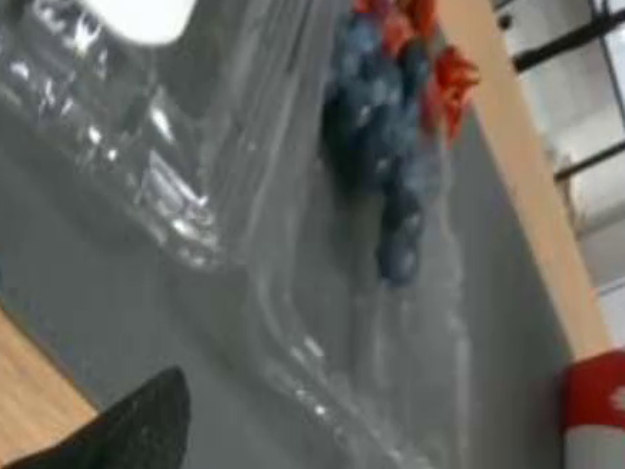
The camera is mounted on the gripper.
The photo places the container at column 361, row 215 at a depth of 314mm.
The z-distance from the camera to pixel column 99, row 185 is 190mm.
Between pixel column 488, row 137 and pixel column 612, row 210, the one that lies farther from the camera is pixel column 612, row 210.
